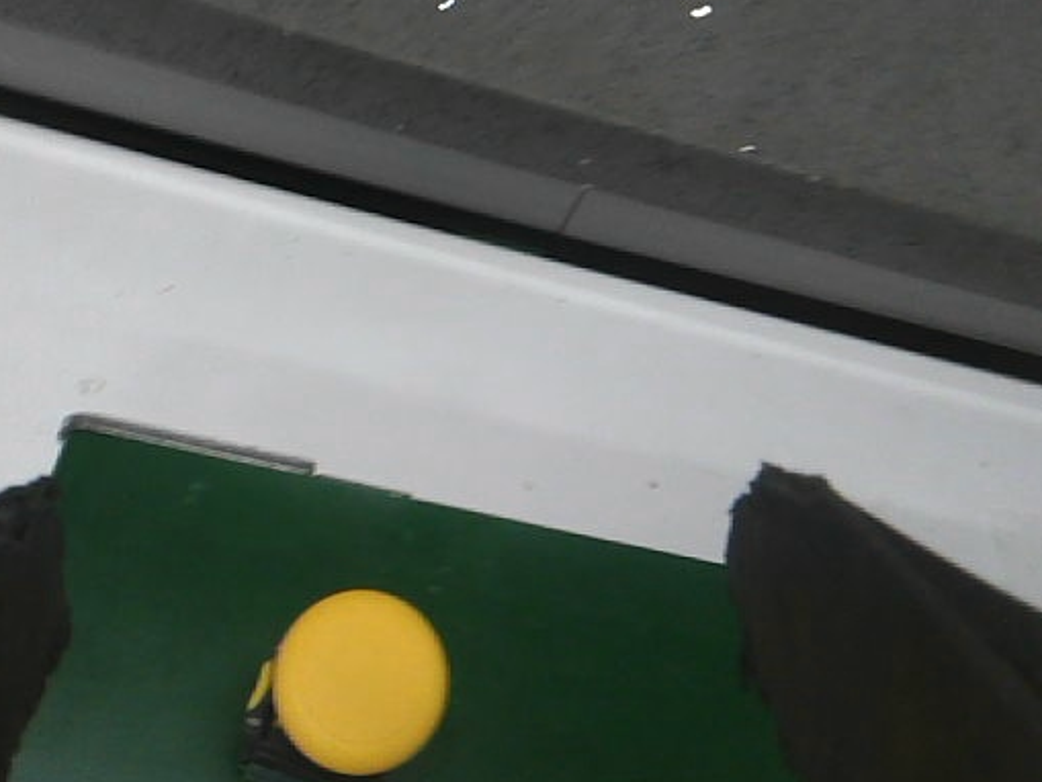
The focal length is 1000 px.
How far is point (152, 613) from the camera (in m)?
0.28
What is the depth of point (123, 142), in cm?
45.4
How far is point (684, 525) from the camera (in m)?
0.40
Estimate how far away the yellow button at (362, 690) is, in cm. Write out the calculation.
True span: about 4.1 cm
Edges: (362, 590), (362, 774)
Span in the image = 774 - 590 = 184 px
Distance = focal length * true span / span in the image = 1000 * 4.1 / 184 = 22.3 cm
